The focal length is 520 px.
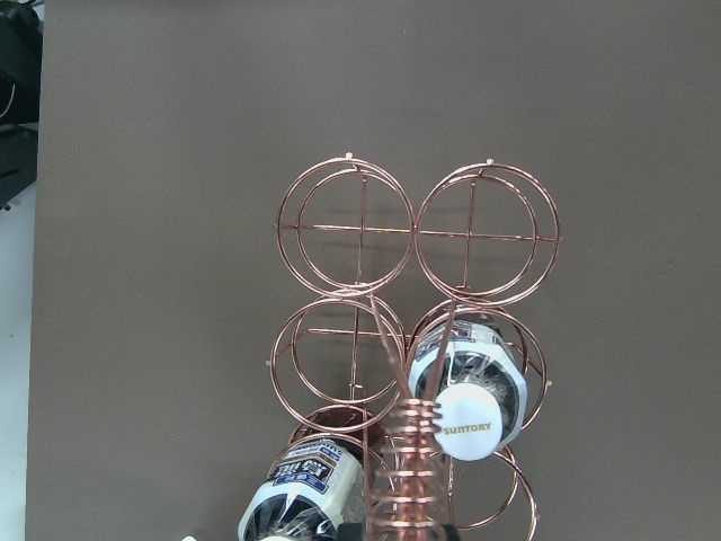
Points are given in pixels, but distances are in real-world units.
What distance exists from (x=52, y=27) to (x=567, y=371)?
1.771 ft

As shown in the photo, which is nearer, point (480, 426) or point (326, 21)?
point (480, 426)

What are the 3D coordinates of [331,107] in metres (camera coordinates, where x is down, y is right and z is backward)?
(-0.143, -0.025, -0.452)

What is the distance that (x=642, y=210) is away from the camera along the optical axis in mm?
450

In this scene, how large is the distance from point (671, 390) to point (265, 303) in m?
0.36

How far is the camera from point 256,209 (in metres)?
0.46

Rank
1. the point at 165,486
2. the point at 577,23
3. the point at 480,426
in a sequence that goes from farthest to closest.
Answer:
the point at 165,486
the point at 577,23
the point at 480,426

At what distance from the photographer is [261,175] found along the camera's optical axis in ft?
1.50

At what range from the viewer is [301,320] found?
46.0 centimetres

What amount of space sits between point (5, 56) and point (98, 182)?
0.13 meters

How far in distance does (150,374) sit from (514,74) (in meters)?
0.41

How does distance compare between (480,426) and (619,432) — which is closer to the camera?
(480,426)

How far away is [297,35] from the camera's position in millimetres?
449

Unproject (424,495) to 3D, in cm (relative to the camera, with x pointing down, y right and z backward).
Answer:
(9.9, 2.8, -23.4)

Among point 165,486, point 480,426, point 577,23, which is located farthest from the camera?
point 165,486

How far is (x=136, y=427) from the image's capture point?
0.47 m

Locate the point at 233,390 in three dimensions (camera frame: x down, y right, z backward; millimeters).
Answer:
(104, -114, -468)

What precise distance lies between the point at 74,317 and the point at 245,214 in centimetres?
17.8

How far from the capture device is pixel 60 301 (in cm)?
46.6

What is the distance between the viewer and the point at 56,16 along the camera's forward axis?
0.45m

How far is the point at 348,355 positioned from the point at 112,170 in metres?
0.26

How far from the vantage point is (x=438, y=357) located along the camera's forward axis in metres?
0.27
